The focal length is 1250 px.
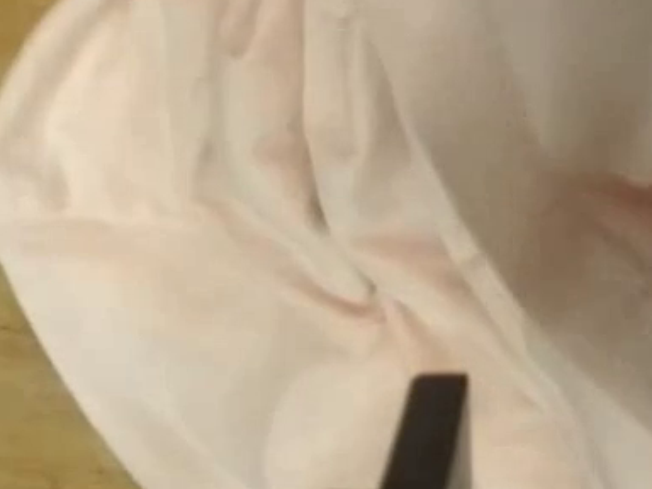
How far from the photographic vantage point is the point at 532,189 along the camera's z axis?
7.95 inches

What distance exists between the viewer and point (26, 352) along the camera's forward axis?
0.379 metres

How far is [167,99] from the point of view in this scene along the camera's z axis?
289mm

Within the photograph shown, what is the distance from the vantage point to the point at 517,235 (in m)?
0.203

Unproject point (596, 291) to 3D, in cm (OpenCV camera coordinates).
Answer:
(4.4, 0.8, 19.9)

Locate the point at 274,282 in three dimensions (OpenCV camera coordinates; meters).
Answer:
(-0.011, 0.009, 0.299)

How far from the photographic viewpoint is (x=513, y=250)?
204 millimetres

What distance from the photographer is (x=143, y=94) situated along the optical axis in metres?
0.292

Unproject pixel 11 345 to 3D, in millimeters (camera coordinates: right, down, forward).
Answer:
(-87, 29, 379)

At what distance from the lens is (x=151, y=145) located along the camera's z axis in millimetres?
296

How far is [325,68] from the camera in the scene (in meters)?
0.262

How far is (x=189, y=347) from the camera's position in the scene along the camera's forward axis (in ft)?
1.010
